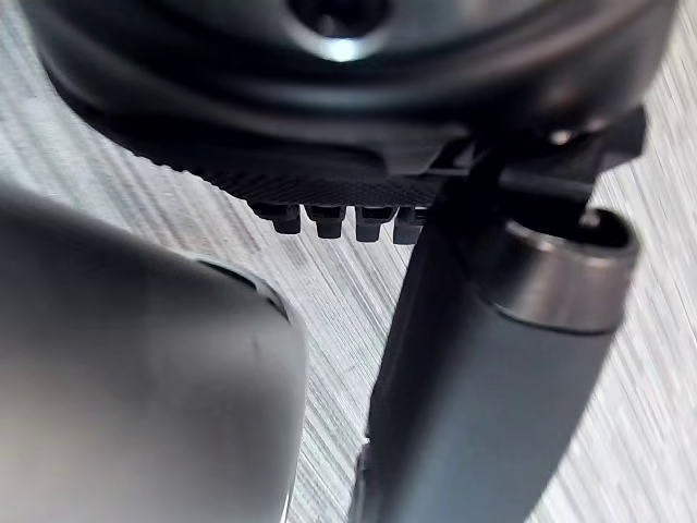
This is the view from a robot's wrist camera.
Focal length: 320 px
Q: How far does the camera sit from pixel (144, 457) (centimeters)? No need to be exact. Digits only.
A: 13
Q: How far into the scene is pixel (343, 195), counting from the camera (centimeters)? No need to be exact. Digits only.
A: 7
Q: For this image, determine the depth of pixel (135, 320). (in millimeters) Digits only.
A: 107
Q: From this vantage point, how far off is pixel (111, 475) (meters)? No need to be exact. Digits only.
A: 0.12
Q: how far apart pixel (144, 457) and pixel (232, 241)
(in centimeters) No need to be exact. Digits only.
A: 44
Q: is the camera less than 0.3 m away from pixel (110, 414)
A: Yes
